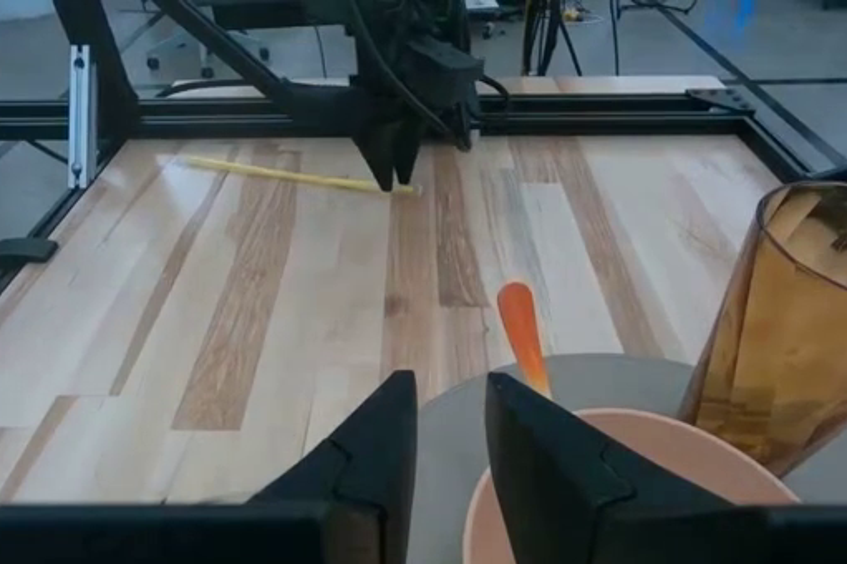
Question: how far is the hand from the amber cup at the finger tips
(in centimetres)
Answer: 19.3 centimetres.

